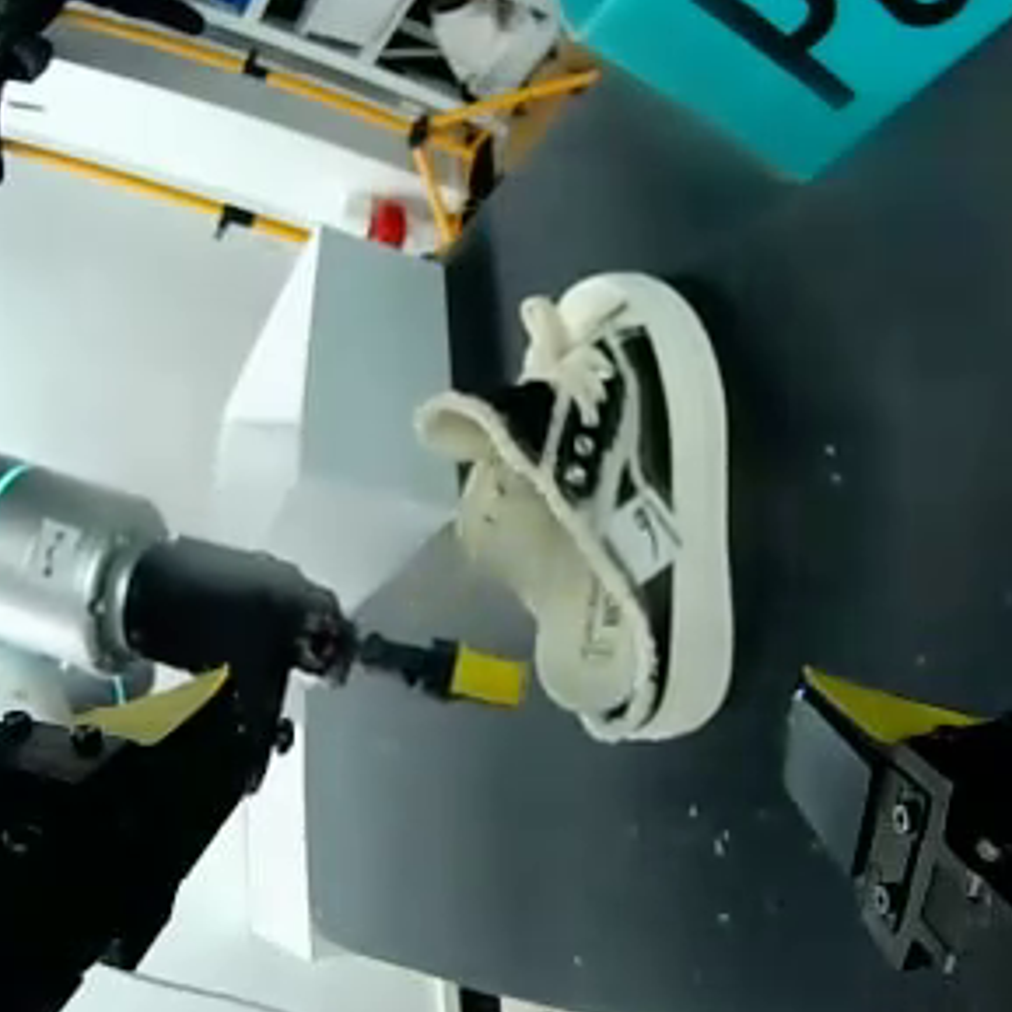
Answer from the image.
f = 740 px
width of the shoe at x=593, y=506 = 0.134m
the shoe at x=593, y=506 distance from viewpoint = 0.339m
